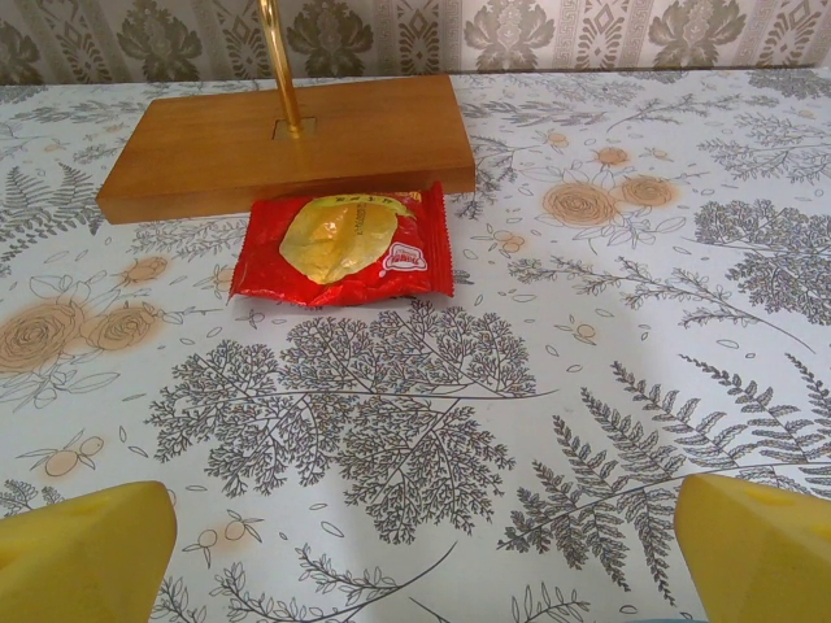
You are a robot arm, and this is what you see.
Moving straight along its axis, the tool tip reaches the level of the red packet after 158 millimeters.
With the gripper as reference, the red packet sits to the left.
